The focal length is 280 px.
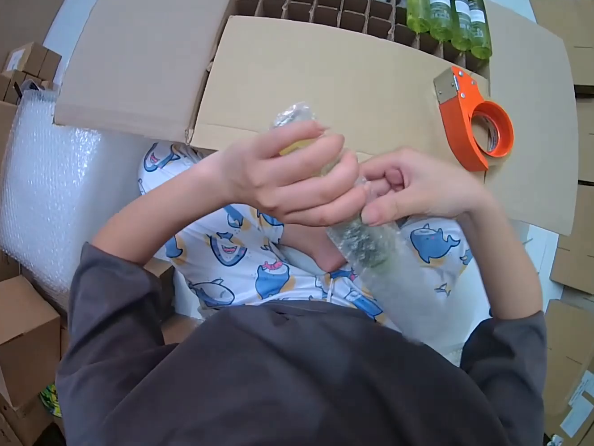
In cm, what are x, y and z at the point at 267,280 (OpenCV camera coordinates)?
(-4.9, 9.7, 45.7)

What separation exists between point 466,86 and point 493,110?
5.8cm

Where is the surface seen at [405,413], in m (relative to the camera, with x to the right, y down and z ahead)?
(0.093, 0.160, 0.178)

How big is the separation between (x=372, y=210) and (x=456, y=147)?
10.39 inches

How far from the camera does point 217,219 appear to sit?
42.4 cm

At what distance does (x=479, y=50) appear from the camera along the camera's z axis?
0.323m

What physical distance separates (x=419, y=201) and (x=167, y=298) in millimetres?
587

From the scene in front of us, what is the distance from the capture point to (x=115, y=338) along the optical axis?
0.193m

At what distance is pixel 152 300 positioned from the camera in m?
0.266

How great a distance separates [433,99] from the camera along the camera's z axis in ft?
1.134

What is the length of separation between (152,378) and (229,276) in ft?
0.868

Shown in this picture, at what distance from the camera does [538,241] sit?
55.3 centimetres

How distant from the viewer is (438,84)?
332 millimetres

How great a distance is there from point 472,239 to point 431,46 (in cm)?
35.1

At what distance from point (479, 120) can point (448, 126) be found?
0.074 meters

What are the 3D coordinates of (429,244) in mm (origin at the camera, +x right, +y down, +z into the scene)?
(235, 38, 448)

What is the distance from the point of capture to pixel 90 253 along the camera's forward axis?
241 millimetres

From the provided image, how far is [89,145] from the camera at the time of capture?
11.87 inches
